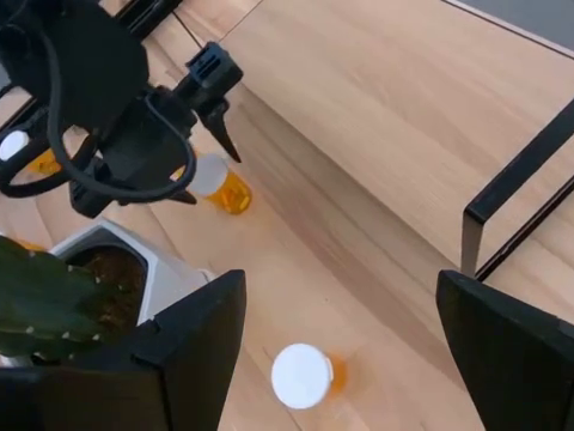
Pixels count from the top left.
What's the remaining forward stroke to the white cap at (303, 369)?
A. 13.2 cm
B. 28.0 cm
A.
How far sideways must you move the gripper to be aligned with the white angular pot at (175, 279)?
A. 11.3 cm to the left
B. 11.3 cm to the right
A.
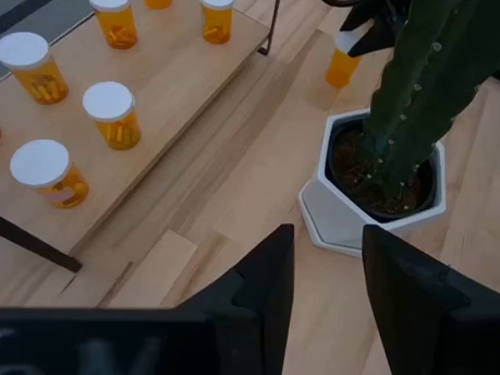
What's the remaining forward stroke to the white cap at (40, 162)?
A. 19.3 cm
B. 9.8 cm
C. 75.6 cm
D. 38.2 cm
A.
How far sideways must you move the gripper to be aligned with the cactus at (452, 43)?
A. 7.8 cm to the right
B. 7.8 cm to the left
A.
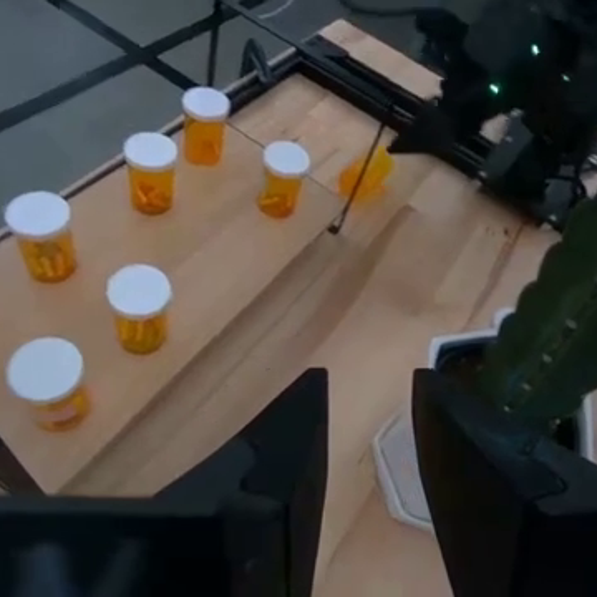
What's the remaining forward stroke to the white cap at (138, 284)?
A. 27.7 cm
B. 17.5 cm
A.
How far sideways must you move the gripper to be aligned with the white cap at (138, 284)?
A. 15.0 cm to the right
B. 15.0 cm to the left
B.
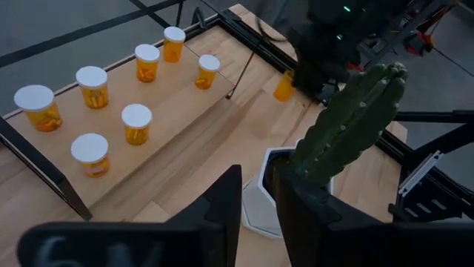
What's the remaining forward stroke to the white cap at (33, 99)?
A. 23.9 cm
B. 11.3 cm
A.
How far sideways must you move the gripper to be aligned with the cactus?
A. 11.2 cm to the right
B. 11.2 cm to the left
A.
